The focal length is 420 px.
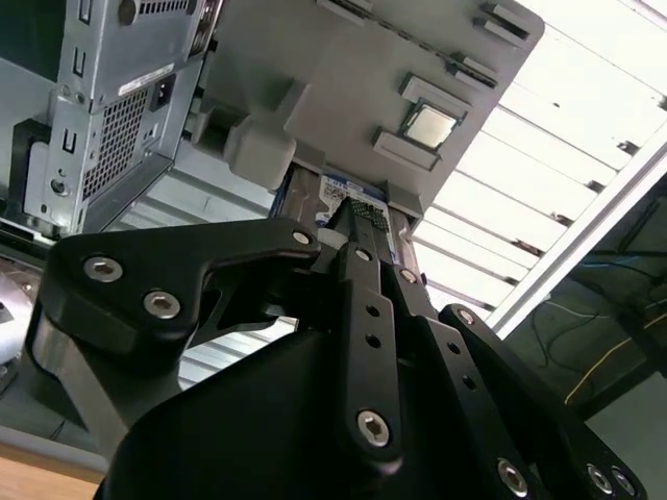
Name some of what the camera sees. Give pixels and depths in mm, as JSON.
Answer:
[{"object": "disk", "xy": [334, 191], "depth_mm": 320}]

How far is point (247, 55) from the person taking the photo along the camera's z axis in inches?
12.64

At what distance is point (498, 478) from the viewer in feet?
0.206

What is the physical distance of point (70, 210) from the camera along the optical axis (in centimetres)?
20.9

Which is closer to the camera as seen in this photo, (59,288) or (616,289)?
(59,288)

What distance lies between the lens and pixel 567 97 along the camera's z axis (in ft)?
1.094

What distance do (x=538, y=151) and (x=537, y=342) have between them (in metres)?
1.415

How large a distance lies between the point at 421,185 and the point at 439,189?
1.7cm

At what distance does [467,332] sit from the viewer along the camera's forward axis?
11.1 cm

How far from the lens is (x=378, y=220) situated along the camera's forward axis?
0.517 ft

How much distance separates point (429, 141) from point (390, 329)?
0.282 meters

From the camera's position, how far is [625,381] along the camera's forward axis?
1.647 m

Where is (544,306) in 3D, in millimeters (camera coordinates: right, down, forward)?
(759, 209, 1465)

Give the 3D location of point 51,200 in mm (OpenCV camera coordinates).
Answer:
(-142, -24, 207)

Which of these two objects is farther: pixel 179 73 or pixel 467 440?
pixel 179 73

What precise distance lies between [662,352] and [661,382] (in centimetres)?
40.5

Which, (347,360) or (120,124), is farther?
(120,124)

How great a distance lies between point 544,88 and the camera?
330 millimetres
